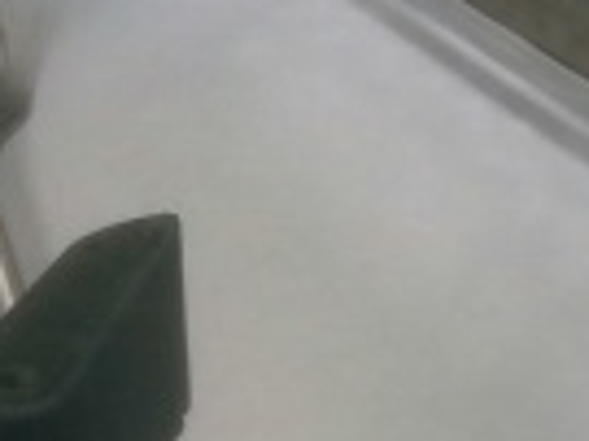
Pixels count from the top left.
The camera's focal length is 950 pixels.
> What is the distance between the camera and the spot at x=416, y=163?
The depth is 10.0 inches.
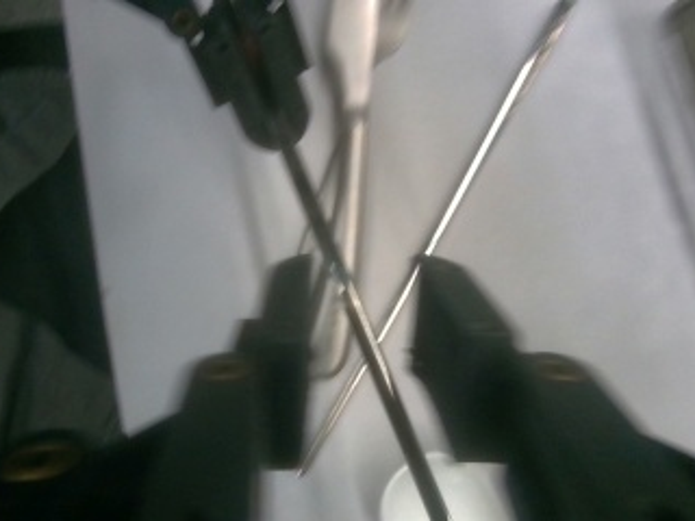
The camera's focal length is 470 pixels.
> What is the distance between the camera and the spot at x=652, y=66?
The depth is 8.7 inches.
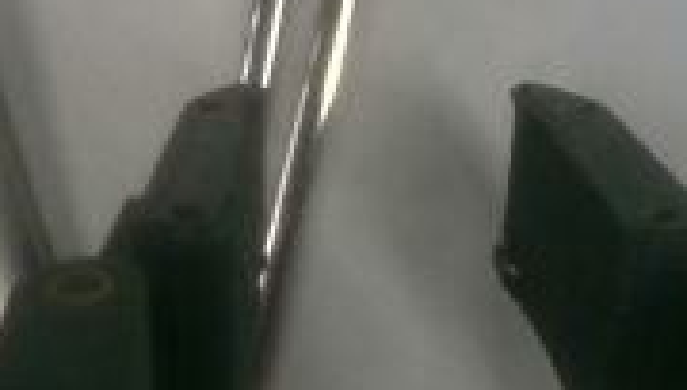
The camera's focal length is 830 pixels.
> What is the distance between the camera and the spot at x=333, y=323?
The depth is 5.2 inches.
